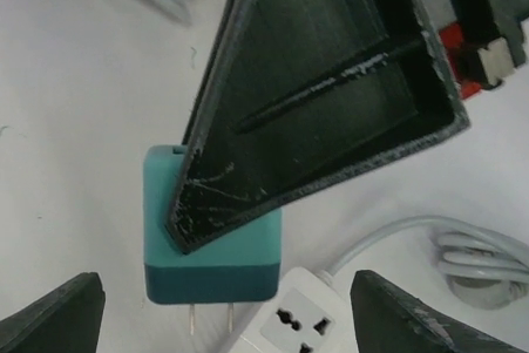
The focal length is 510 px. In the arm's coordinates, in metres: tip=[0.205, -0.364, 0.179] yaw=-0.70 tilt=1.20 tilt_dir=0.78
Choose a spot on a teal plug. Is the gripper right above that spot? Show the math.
Teal plug: at (230, 271)
Going straight down, the gripper lands at: (225, 284)
Gap right in the picture ≈ 0.000 m
Gap up in the picture ≈ 0.003 m
Picture right, in the arm's axes = (cos(yaw), sin(yaw)) = (cos(-0.70), sin(-0.70)) = (0.765, -0.644)
Picture up, in the arm's axes = (-sin(yaw), cos(yaw)) = (0.644, 0.765)
Move = gap right * picture right + gap up * picture up = 0.000 * (0.765, -0.644) + 0.003 * (0.644, 0.765) = (0.002, 0.002) m
New position = tip + move = (0.205, -0.364) + (0.002, 0.002) = (0.207, -0.362) m
Length of the move = sqrt(0.002^2 + 0.002^2) = 0.003 m
Lined up (within 0.02 m)? 0.003 < 0.02, so yes
